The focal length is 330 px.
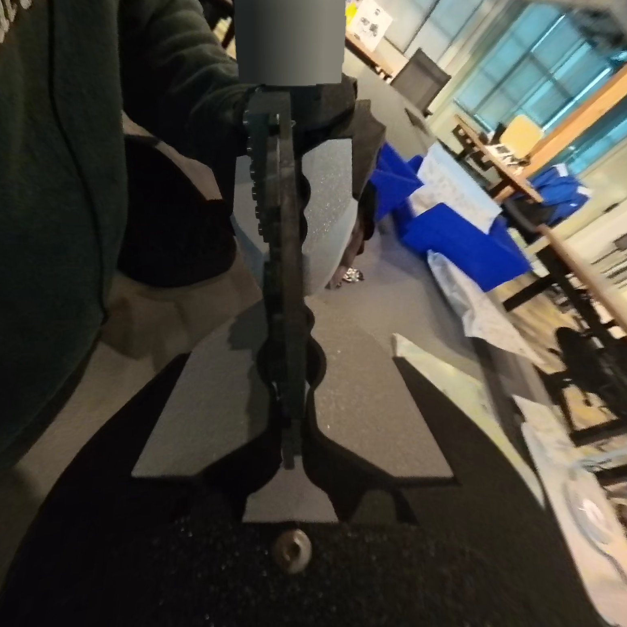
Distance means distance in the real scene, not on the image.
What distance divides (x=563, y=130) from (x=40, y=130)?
513.0cm

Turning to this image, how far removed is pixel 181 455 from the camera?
0.065 meters

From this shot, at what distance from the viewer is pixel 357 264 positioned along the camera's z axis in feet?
1.666

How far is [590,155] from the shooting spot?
5.041m

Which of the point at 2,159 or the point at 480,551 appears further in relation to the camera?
the point at 2,159

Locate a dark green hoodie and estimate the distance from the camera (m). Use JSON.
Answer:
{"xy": [1, 186], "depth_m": 0.113}

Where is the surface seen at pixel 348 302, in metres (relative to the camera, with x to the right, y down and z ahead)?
(0.043, -0.013, 0.433)

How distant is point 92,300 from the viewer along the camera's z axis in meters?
0.184

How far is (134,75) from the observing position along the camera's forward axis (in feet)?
0.924

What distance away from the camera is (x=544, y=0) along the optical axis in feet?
16.515

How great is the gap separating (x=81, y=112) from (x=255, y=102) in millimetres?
111

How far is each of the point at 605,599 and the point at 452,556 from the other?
0.520 metres

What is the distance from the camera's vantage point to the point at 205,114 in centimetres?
27.0

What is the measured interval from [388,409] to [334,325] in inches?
1.49

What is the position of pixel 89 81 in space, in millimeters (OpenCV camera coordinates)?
(-106, -109, 150)

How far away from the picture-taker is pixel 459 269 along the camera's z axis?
669mm

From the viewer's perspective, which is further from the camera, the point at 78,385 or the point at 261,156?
the point at 78,385
